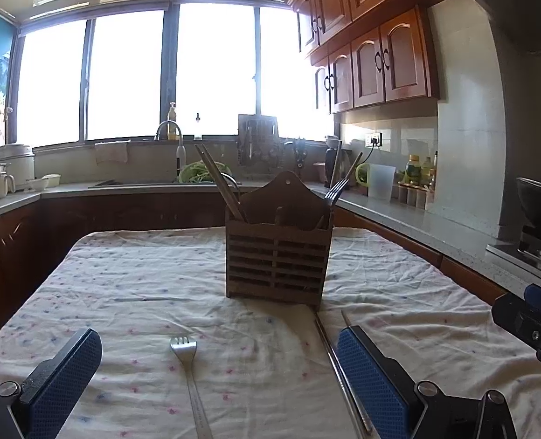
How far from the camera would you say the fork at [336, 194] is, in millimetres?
Around 398 mm.

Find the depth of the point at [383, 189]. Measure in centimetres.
Around 121.6 cm.

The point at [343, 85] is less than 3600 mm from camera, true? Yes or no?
Yes.

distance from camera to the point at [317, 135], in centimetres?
Around 221.9 cm.

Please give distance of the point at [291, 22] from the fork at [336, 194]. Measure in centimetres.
Around 224.3 cm.

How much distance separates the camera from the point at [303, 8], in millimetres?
Around 1690 mm.

